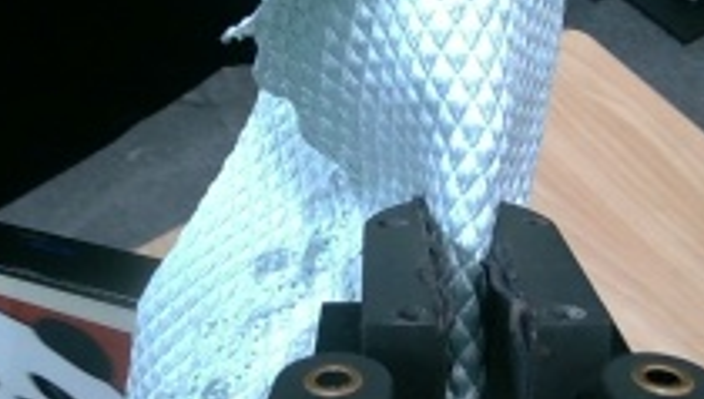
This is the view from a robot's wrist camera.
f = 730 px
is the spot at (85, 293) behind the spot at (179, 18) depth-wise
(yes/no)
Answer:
no
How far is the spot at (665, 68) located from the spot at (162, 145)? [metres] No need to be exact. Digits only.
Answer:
1.0
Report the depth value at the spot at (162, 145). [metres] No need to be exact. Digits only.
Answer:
1.4
